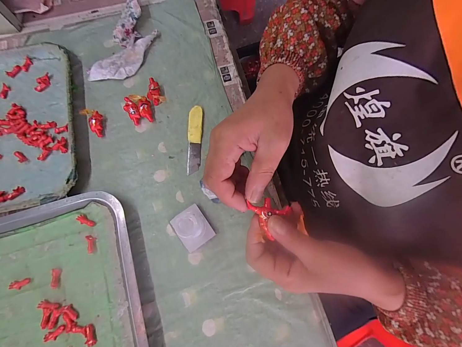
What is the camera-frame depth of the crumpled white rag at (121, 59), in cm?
37.7
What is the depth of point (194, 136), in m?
0.34
